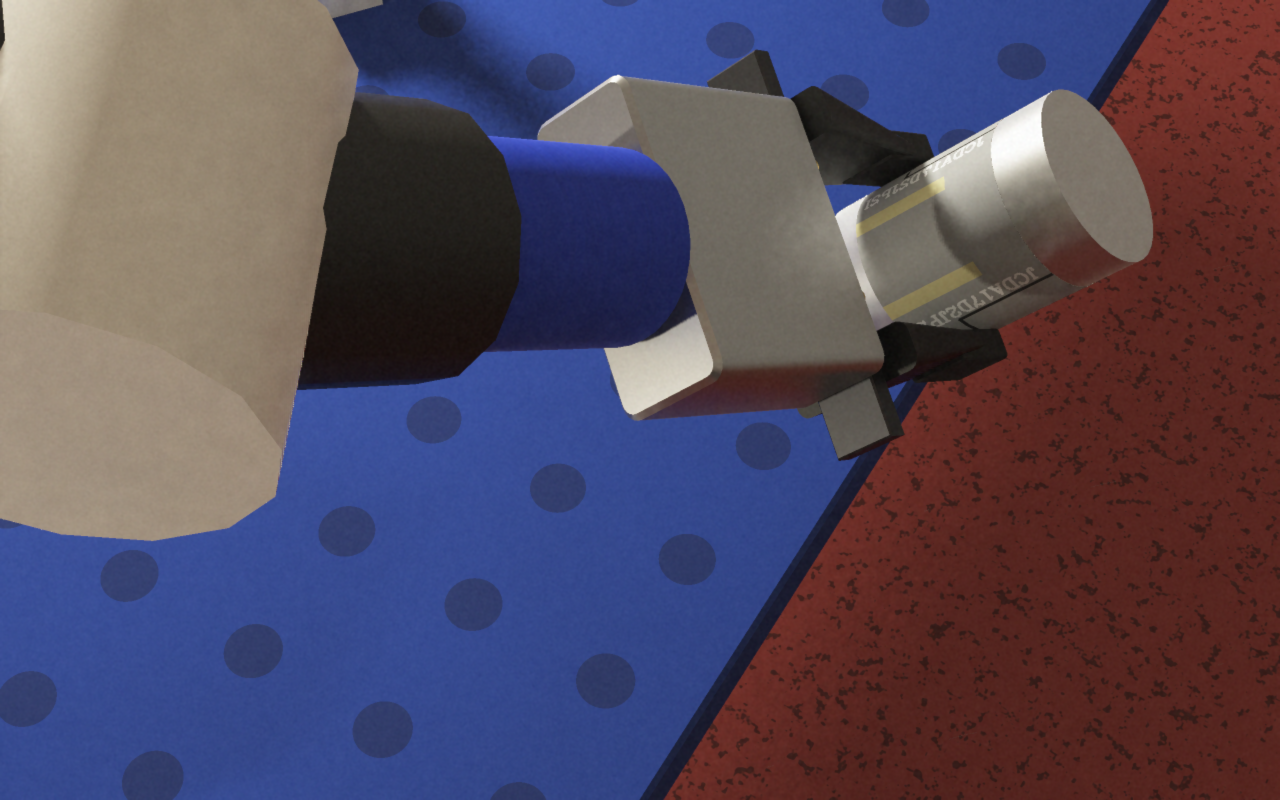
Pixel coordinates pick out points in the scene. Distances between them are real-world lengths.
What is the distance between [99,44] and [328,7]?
0.508 m

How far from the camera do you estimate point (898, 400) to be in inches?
27.79

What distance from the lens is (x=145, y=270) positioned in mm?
281

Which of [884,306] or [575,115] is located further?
[884,306]

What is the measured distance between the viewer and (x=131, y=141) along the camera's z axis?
28.9 cm

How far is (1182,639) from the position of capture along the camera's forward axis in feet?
5.183

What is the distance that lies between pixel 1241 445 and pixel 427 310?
4.739 feet

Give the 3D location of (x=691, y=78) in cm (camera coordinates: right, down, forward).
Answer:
(2.1, -13.0, 78.3)

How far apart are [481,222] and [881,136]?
0.173 metres

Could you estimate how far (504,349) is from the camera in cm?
38.5

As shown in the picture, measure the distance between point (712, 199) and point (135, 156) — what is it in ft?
0.534

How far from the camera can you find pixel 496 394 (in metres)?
0.704

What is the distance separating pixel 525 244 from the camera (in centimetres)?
36.5

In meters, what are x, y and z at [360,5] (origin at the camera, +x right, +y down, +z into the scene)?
(-0.115, -0.162, 0.797)

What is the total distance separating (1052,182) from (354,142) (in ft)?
0.664

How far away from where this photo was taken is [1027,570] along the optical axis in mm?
1611

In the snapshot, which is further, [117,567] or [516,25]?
[516,25]

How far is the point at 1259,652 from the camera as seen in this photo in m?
1.574

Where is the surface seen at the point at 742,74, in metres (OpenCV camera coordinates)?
(0.025, -0.080, 0.475)

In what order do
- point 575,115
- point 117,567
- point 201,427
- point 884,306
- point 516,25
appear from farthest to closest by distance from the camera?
point 516,25, point 117,567, point 884,306, point 575,115, point 201,427

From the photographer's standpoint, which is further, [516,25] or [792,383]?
[516,25]

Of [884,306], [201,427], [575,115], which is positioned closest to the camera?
[201,427]

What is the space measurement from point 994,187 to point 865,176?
0.042 m
